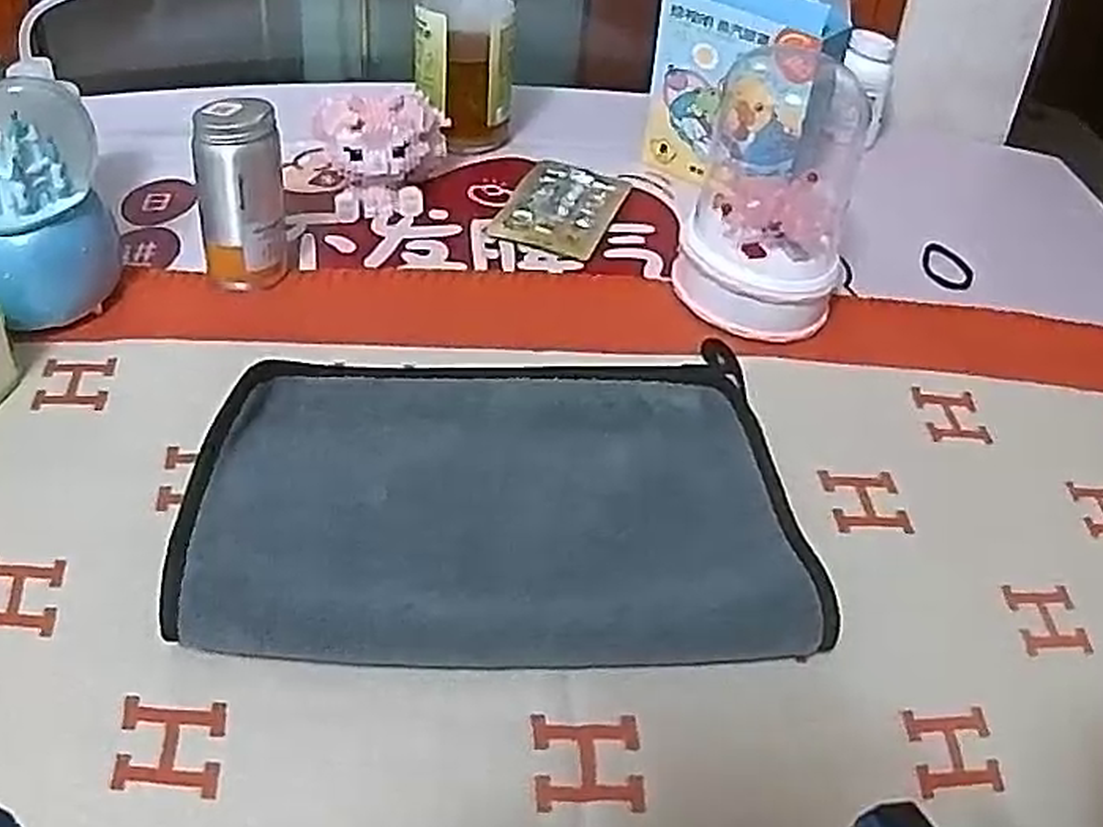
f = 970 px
> With scissors working down from the picture's top, which of the oil bottle seen at (x=466, y=29) or the blue snow globe seen at (x=37, y=226) do they reach first?
the oil bottle
> Tapping the metal can seen at (x=242, y=194) on its left side as the camera sees it: will that move the metal can seen at (x=242, y=194) away from the domed toy seen at (x=770, y=194)?
no
> To bring the domed toy seen at (x=770, y=194) toward the blue snow globe seen at (x=37, y=226), should the gripper drag it leftward in the image?
yes
> Suppose the picture is shown in a mirror. Does the metal can seen at (x=242, y=194) then appear on the left?
no
> If I drag the oil bottle seen at (x=466, y=29) straight toward the blue snow globe seen at (x=37, y=226), which way does it move in the image, right or left?
left
